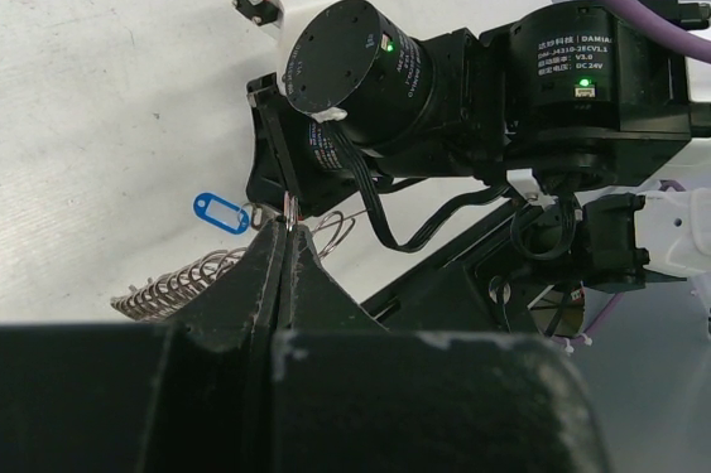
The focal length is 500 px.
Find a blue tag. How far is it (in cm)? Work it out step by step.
Location: (212, 208)
Endpoints: (195, 199), (248, 226)
Size in the image = √((248 - 195)² + (226 - 199)²) = 59 px
True size ≈ 4.9 cm
Distance from the camera = focal length · true size / size in the image = 500 · 4.9 / 59 = 41.5 cm
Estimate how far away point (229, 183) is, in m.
0.42
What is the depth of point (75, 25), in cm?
38.7
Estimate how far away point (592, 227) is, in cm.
45.4
